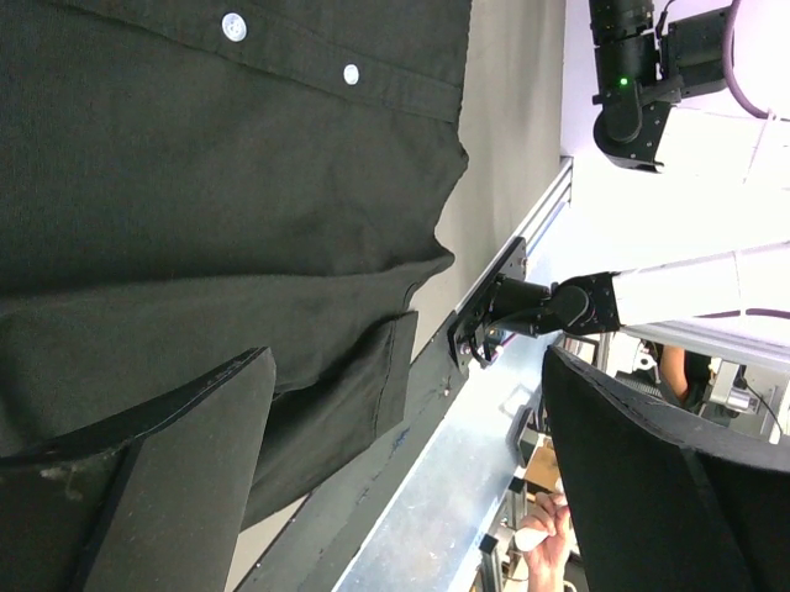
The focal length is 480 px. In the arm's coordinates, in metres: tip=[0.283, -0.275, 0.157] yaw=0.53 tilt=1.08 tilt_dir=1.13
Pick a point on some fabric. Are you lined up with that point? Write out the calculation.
Fabric: pixel (217, 196)
Where the gripper would land, going straight down: (180, 291)
Gap right in the picture ≈ 0.038 m
Gap up in the picture ≈ 0.036 m
Picture right, in the arm's axes = (cos(yaw), sin(yaw)) = (cos(0.53), sin(0.53)) = (0.863, 0.506)
Picture up, in the arm's axes = (-sin(yaw), cos(yaw)) = (-0.506, 0.863)
Move = gap right × picture right + gap up × picture up = 0.038 × (0.863, 0.506) + 0.036 × (-0.506, 0.863) = (0.015, 0.050) m
Target = tip + move = (0.283, -0.275) + (0.015, 0.050) = (0.298, -0.225) m
Distance to move = √(0.015² + 0.050²) = 0.052 m
Lined up (within 0.02 m)? 0.052 ≥ 0.02, so no
